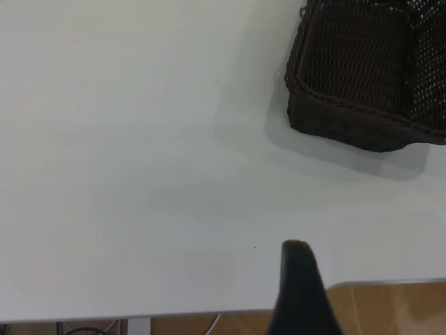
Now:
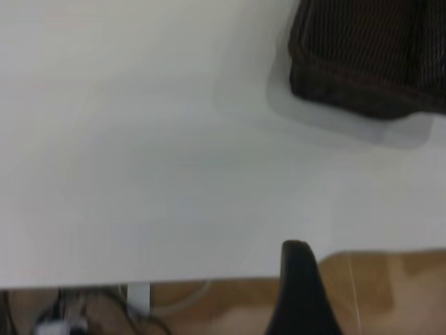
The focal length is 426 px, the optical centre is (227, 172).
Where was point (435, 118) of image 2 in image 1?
[430, 149]
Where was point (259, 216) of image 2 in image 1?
[259, 245]
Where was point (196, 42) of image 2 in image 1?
[197, 79]
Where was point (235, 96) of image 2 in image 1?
[235, 129]
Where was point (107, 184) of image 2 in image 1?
[108, 214]
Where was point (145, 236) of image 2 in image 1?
[145, 266]
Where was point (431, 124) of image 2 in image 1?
[427, 155]
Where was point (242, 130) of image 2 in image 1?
[242, 161]
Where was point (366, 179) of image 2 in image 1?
[366, 208]
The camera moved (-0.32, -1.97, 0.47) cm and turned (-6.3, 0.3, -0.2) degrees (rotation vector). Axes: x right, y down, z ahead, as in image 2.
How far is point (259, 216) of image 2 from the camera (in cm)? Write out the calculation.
Match in image 1: (259, 245)
Lens distortion: small
With the camera's turn undone = (259, 245) rotated by (6.3, -0.3, 0.2) degrees = (256, 198)
Disparity in y = 198 − 216 = -18 px
Pixels from centre = 198 − 172 = 26 px
Depth = (focal length × move down − pixels from centre × move ahead) / disparity = (426 × (-1.97) − 26 × 0.47) / (-18) = (-839.22 − 12.22) / (-18) = -851.44 / (-18) = 47.3 cm
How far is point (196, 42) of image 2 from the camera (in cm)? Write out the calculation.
Match in image 1: (197, 79)
Lens distortion: small
With the camera's turn undone = (197, 79) rotated by (6.3, -0.3, 0.2) degrees = (194, 28)
Disparity in y = 28 − 42 = -14 px
Pixels from centre = 28 − 172 = -144 px
Depth = (focal length × move down − pixels from centre × move ahead) / disparity = (426 × (-1.97) − (-144) × 0.47) / (-14) = (-839.22 − (-67.68)) / (-14) = -771.54 / (-14) = 55.1 cm
